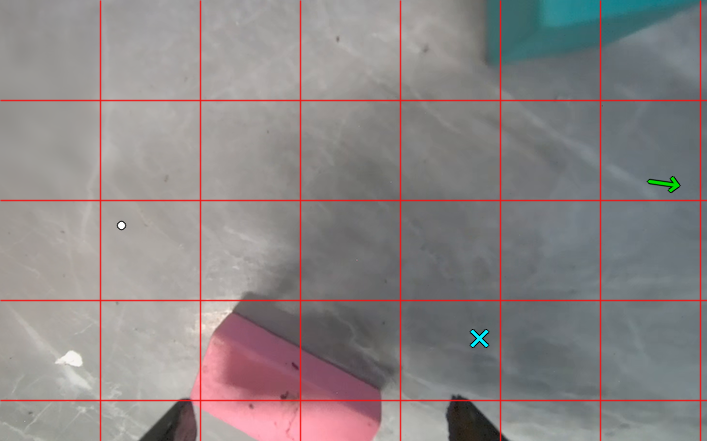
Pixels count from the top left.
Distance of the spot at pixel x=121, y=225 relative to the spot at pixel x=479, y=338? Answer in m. 0.130 metres
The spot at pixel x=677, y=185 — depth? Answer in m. 0.098 metres
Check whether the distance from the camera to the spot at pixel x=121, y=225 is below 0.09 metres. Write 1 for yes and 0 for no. 0
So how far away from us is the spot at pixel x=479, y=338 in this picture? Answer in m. 0.110 metres
